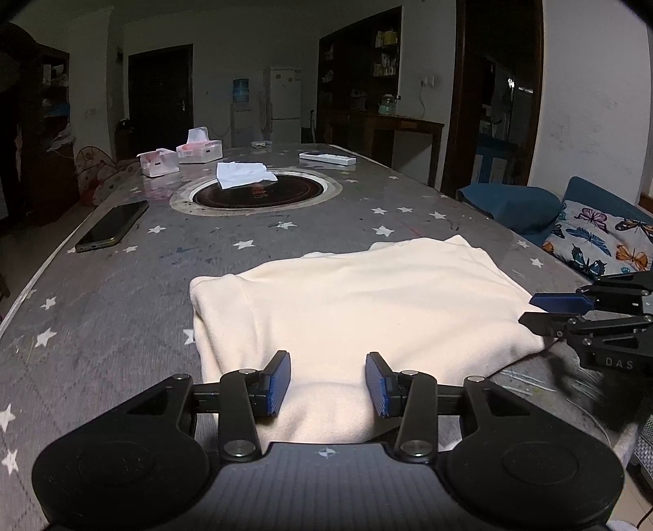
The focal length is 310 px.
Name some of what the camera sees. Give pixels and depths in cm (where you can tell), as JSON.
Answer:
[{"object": "phone", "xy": [112, 226], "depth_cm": 35.1}, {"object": "white cloth", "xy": [240, 173], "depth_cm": 59.5}, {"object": "butterfly cushion", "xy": [600, 241]}, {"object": "cream garment", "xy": [367, 302], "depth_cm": 18.9}, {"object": "grey star-patterned table", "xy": [123, 319], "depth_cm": 20.6}, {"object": "round inset hotplate", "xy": [257, 190], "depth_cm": 51.7}]

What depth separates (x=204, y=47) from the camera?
3.234 m

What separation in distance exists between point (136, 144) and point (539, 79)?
4936 millimetres

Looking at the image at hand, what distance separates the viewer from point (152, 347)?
0.607ft

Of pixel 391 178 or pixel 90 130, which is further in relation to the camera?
pixel 90 130

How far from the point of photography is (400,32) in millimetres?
2196

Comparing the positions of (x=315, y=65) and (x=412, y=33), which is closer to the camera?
(x=412, y=33)

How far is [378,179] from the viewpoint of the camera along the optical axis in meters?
0.599

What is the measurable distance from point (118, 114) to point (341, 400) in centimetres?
482.5

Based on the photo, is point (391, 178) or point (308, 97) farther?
point (308, 97)

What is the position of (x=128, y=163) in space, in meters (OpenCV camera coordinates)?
(-2.390, -1.482, 2.829)

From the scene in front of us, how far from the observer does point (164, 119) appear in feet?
11.850

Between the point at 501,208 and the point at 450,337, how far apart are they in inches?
46.45

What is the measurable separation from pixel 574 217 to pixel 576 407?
150.7cm

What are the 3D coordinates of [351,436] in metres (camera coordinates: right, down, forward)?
(0.010, 0.067, 0.126)

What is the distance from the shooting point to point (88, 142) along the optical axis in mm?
2640

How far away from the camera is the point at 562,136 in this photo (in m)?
1.247

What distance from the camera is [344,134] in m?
3.153
